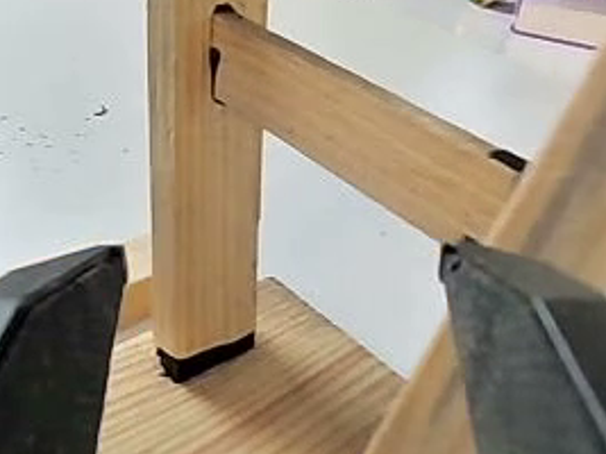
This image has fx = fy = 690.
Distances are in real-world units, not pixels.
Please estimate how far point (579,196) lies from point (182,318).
about 15.1 cm
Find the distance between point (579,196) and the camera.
about 12.1 cm
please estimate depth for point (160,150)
about 22.1 cm
